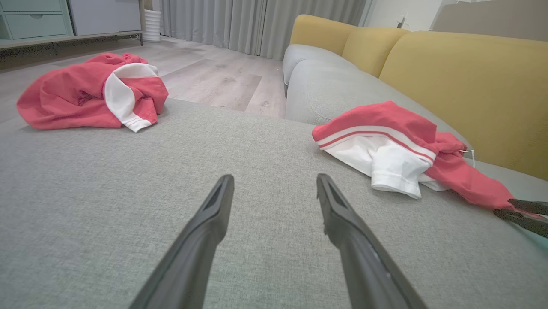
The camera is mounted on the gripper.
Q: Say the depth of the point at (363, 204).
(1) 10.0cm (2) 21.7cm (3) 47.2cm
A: 2
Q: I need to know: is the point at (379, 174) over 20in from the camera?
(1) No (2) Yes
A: 1
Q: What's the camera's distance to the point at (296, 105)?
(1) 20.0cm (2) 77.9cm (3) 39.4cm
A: 2
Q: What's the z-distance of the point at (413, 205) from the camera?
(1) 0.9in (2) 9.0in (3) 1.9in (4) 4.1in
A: 2
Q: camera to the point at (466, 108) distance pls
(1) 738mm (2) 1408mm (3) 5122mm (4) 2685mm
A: 1
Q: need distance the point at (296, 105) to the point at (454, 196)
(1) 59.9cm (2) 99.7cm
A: 1
